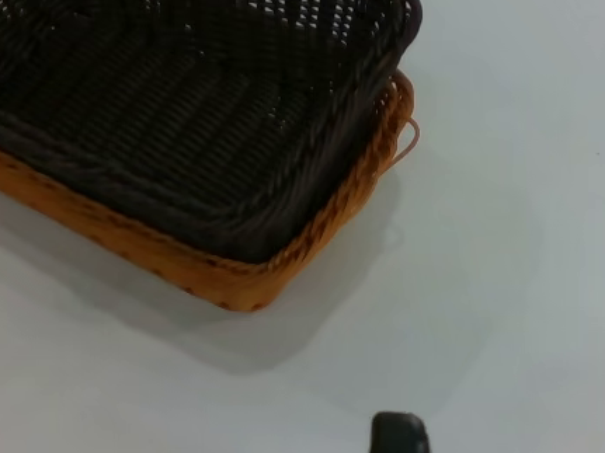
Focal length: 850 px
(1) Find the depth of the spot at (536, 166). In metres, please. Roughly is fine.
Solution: about 0.63 meters
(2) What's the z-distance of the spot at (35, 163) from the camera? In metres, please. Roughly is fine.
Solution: about 0.48 meters
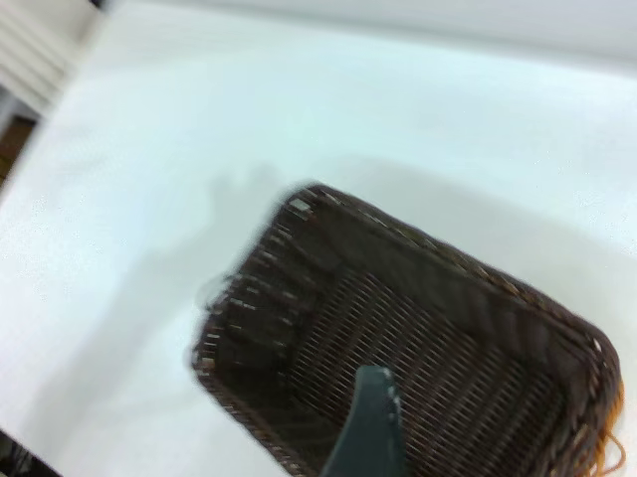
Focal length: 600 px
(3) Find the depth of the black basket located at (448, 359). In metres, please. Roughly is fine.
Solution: about 0.53 meters
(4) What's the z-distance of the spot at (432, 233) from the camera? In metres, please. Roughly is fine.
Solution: about 0.61 meters
